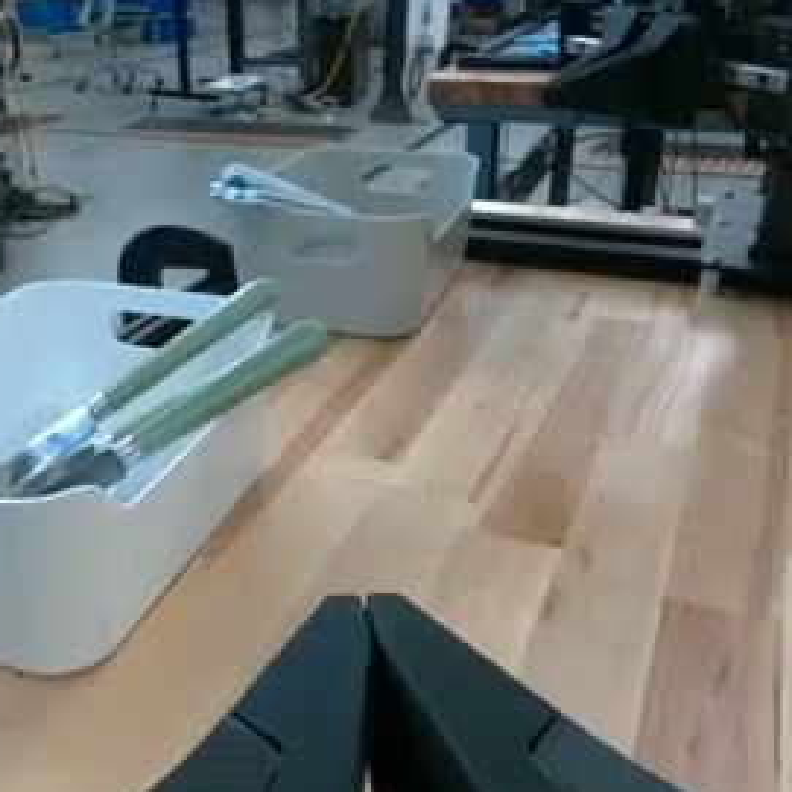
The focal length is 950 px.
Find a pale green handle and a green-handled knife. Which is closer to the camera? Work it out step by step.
Pale green handle: at (252, 302), depth ≈ 44.0 cm
Green-handled knife: at (100, 463), depth ≈ 40.0 cm
Comparison: 40.0 < 44.0
Answer: green-handled knife
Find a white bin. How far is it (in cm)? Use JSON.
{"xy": [30, 568], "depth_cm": 31.6}
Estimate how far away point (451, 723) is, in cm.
7.3
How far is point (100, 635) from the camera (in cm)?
35.2
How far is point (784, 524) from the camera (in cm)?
42.0
